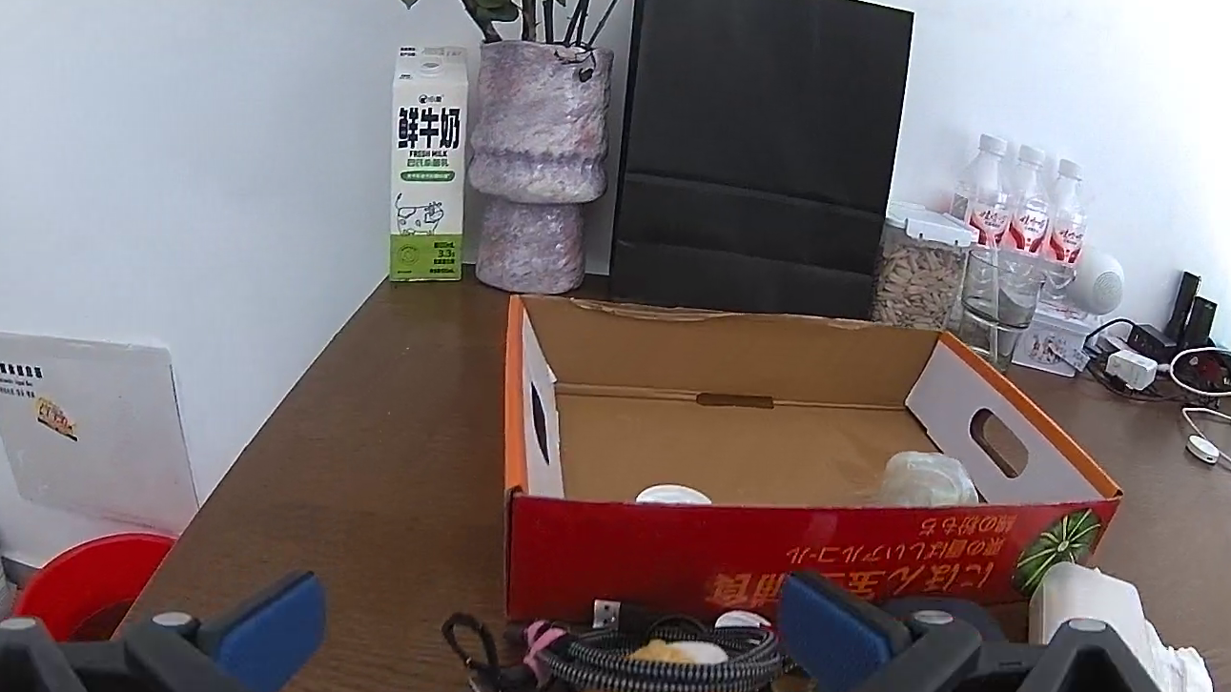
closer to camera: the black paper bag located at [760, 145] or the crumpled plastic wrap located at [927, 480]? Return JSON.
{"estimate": "crumpled plastic wrap"}

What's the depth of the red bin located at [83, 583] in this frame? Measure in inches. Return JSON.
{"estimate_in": 36}

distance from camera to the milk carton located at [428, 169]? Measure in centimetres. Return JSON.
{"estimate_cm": 65}

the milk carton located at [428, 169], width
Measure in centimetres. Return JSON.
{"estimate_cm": 7}

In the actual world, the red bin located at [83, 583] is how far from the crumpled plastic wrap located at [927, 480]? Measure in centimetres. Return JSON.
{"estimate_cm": 112}

